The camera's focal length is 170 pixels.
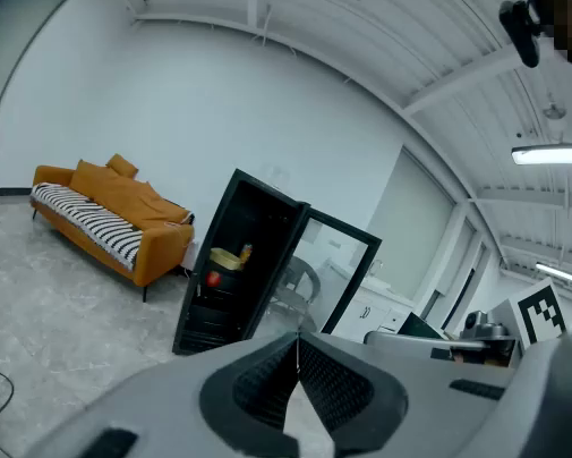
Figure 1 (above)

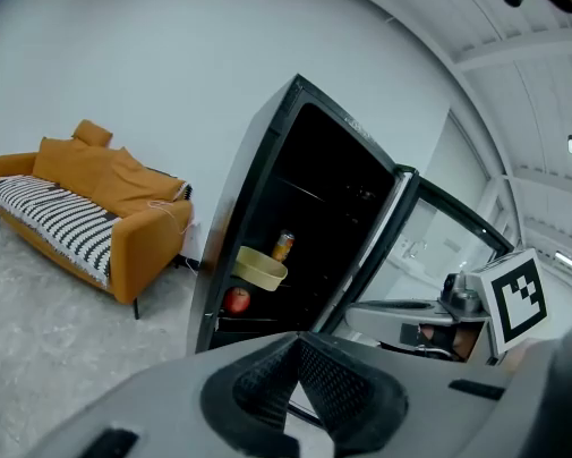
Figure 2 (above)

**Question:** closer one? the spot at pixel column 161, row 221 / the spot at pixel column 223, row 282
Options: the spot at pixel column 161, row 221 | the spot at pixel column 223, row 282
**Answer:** the spot at pixel column 223, row 282

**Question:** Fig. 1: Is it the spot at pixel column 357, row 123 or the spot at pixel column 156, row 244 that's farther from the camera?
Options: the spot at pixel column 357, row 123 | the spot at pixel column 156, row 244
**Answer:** the spot at pixel column 357, row 123

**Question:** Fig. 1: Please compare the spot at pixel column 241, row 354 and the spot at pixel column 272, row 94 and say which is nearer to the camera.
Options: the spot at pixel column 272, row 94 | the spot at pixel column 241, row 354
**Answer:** the spot at pixel column 241, row 354

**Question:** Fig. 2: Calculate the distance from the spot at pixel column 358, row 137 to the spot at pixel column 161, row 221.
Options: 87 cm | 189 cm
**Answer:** 87 cm

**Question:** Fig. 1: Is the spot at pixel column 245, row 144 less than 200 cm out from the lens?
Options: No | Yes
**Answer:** Yes

